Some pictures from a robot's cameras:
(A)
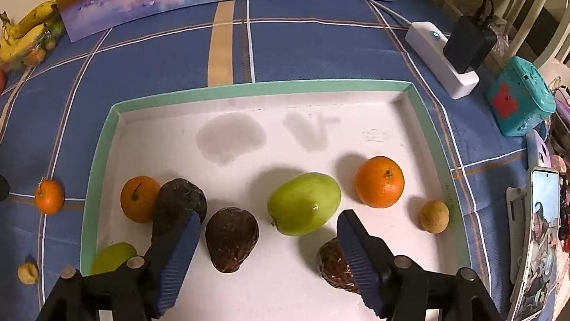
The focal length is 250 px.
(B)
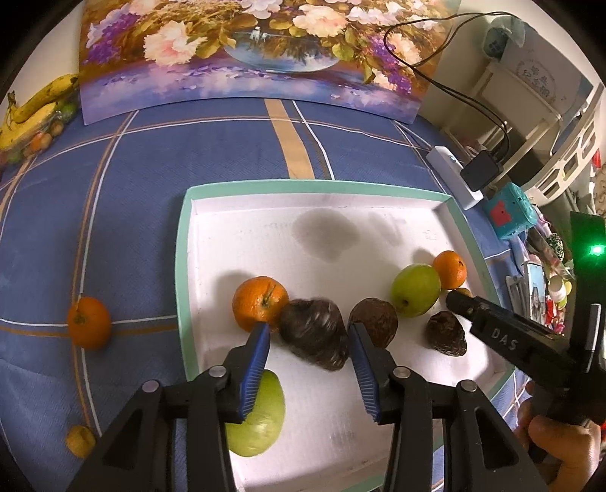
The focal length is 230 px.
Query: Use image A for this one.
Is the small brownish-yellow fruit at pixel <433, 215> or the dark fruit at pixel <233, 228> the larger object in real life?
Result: The dark fruit
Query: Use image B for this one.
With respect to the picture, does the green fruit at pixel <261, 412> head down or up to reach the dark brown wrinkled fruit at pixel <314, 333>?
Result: Up
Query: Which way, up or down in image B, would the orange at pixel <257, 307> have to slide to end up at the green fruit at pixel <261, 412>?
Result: Down
